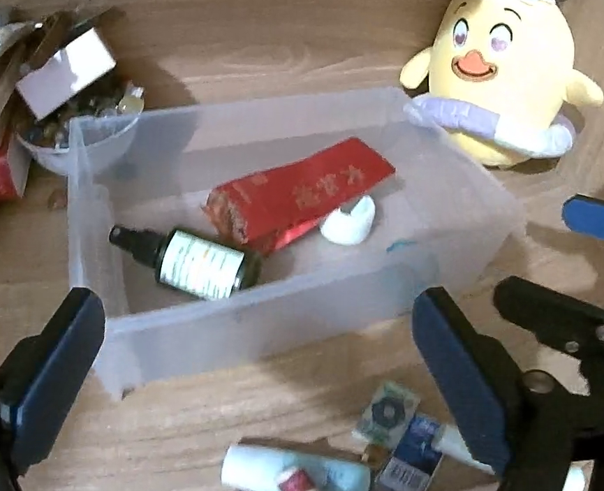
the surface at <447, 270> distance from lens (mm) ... 252
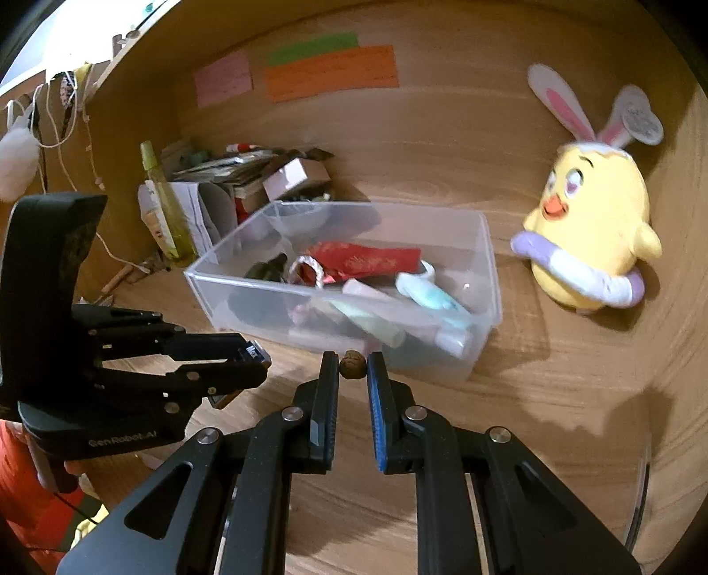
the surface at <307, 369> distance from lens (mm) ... 223
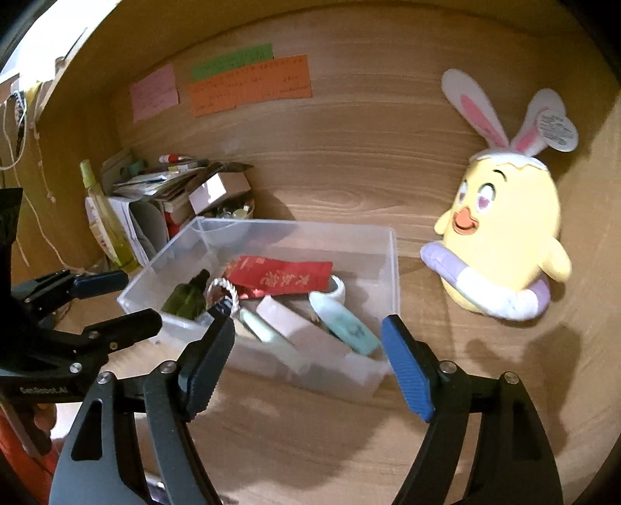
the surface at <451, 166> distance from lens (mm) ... 259
